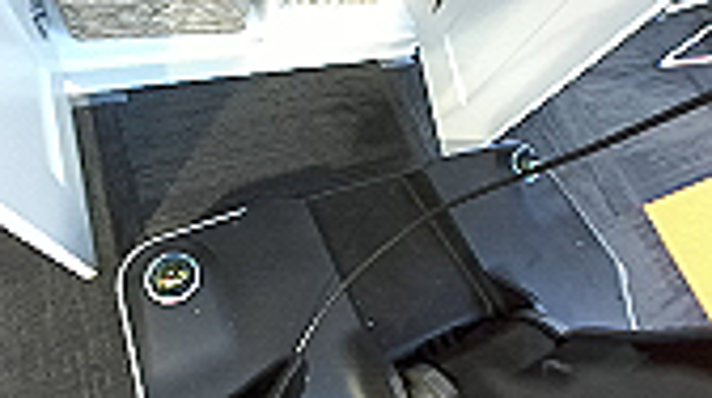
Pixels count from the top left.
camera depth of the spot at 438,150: 96.4 centimetres
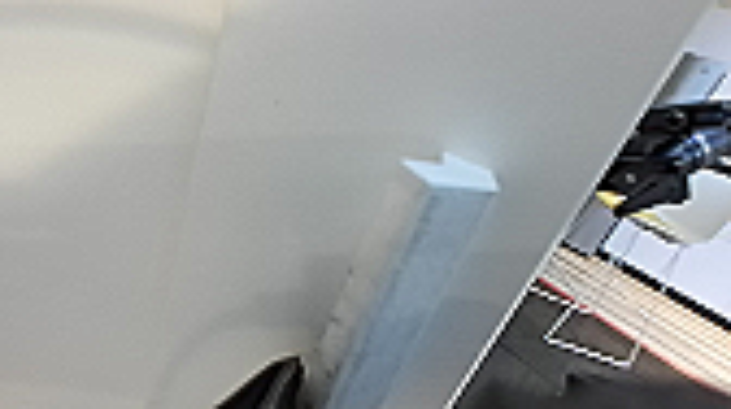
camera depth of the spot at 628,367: 215.3 centimetres
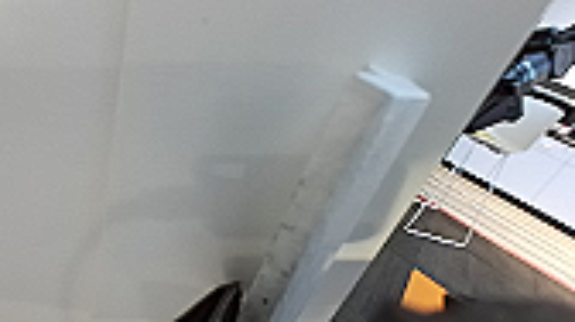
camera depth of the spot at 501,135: 184.4 centimetres
